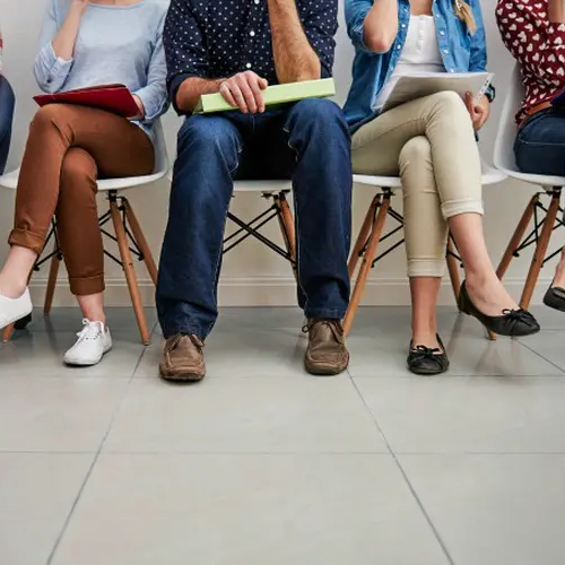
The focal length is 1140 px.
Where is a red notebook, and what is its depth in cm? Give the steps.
Position in the image: (96, 98)
Opposite edges: (36, 96), (137, 104)
Size in pixels = √((137 − 36)² + (104 − 96)²) = 101 px
True size ≈ 23.8 cm
Distance from the camera = focal length × true size ÷ size in pixels = 1140 × 23.8 ÷ 101 = 268.6 cm
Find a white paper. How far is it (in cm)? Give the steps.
Position in the image: (431, 86)
Opposite edges: (376, 97), (493, 77)
Size in pixels = √((493 − 376)² + (97 − 77)²) = 119 px
True size ≈ 27.7 cm
Distance from the camera = focal length × true size ÷ size in pixels = 1140 × 27.7 ÷ 119 = 265.4 cm
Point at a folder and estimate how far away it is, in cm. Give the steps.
Position in the image: (272, 95)
Opposite edges: (197, 106), (335, 86)
Size in pixels = √((335 − 197)² + (106 − 86)²) = 139 px
True size ≈ 31.4 cm
Distance from the camera = focal length × true size ÷ size in pixels = 1140 × 31.4 ÷ 139 = 257.5 cm
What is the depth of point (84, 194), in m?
2.701
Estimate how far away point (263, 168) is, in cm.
284.1
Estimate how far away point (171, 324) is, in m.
2.567
